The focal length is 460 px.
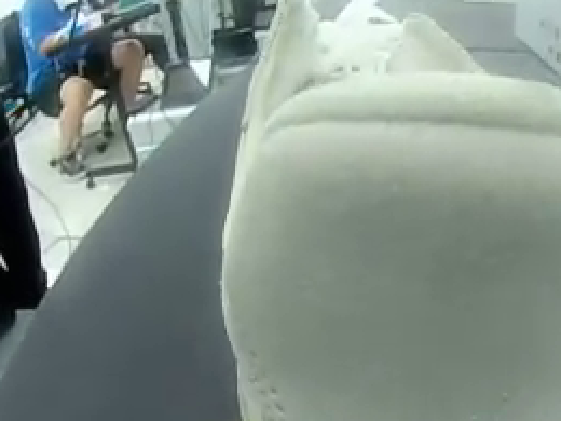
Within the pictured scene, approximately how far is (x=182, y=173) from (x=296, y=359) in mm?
262

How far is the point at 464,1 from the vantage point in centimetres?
87.3

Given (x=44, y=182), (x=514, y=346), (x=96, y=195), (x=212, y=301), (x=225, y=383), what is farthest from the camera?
(x=44, y=182)

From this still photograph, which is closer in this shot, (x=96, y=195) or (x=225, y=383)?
(x=225, y=383)

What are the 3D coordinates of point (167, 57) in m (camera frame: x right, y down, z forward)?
(-0.641, -0.805, 2.296)

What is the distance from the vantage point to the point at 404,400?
0.195ft

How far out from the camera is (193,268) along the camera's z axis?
0.720 feet

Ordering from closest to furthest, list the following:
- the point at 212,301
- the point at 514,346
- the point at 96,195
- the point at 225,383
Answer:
the point at 514,346
the point at 225,383
the point at 212,301
the point at 96,195

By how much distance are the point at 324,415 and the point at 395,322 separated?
0.064 feet

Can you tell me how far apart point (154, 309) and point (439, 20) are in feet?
2.18

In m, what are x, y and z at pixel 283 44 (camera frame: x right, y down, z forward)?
(-0.001, -0.040, 0.105)

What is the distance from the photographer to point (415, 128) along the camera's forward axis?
0.06 meters

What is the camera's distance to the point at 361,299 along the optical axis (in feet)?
0.19

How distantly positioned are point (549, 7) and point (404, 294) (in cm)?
50.1

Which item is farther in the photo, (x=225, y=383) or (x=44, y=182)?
(x=44, y=182)

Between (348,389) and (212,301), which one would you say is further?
(212,301)

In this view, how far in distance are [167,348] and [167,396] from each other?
0.02 metres

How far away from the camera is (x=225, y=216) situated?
0.25m

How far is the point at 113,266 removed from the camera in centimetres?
23.7

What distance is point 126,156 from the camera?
2411 mm

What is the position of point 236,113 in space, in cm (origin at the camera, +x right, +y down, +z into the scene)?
(-4.2, -8.4, 39.6)

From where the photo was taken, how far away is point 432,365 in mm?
57

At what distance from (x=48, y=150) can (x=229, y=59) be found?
154.5 centimetres
